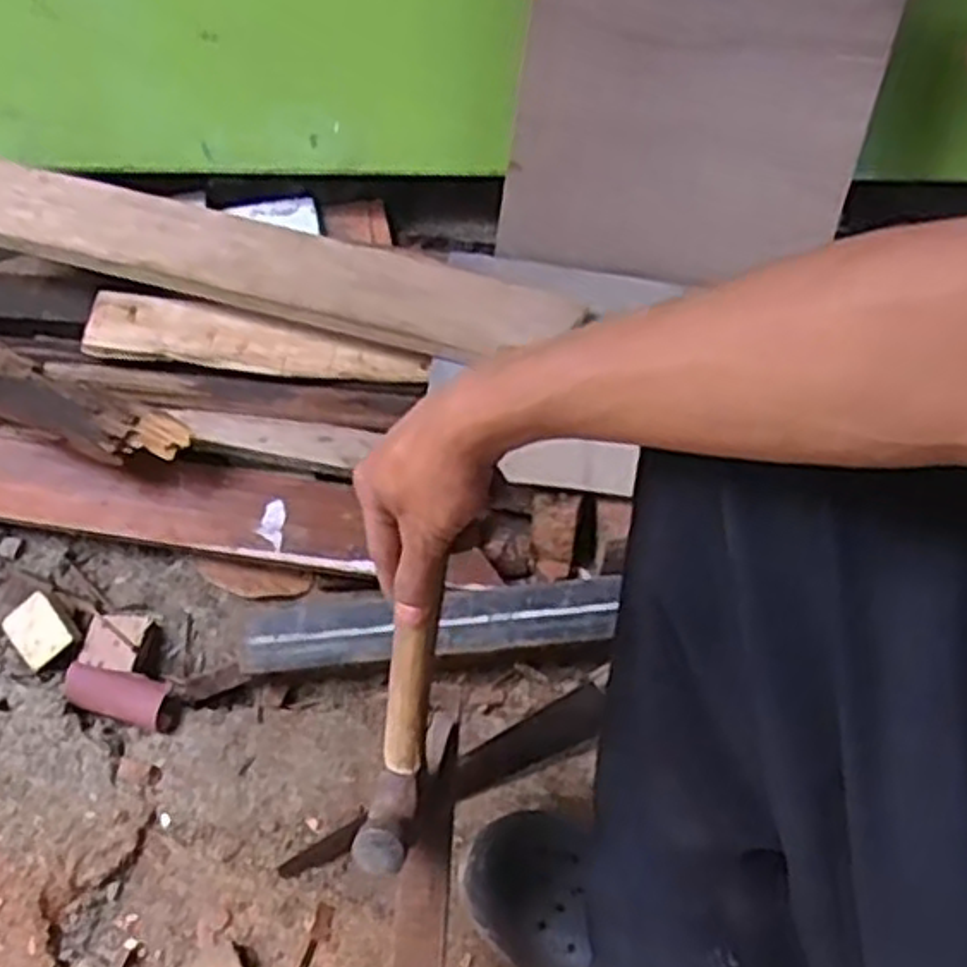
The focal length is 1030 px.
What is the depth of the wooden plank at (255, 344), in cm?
99.8
